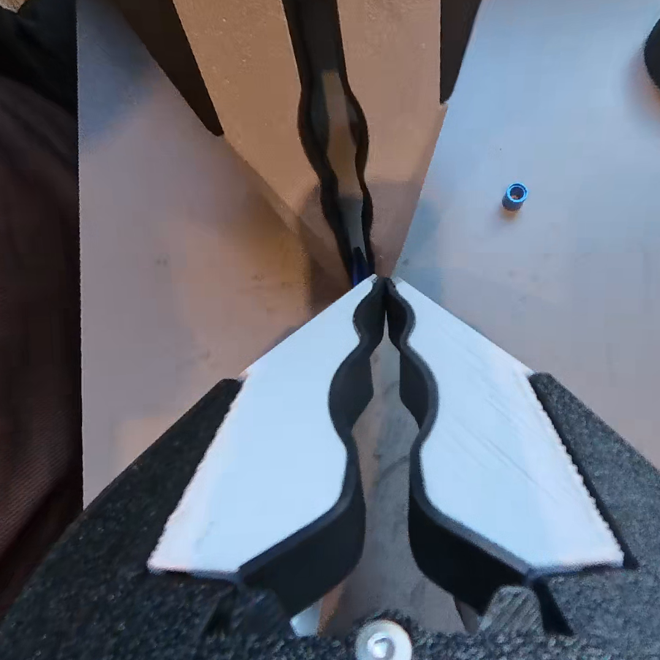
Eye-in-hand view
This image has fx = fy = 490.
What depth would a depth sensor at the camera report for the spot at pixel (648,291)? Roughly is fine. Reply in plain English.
Seen from the camera, the spot at pixel (648,291) lies at a depth of 16 cm.
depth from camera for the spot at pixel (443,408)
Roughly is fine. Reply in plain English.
The picture puts the spot at pixel (443,408) at a depth of 9 cm.
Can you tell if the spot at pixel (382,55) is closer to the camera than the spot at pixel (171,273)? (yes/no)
yes
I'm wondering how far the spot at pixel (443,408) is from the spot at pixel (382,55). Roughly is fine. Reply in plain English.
The spot at pixel (382,55) and the spot at pixel (443,408) are 9 cm apart.
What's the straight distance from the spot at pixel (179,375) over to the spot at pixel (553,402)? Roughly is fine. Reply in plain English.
Straight-line distance, the spot at pixel (179,375) to the spot at pixel (553,402): 14 cm.
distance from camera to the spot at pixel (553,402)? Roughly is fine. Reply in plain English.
Looking through the camera, the spot at pixel (553,402) is about 9 cm away.
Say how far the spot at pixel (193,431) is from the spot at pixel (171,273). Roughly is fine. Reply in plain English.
Going straight from the spot at pixel (193,431) to the spot at pixel (171,273) covers 12 cm.
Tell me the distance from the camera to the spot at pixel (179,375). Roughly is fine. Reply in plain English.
The distance from the camera to the spot at pixel (179,375) comes out to 18 cm.
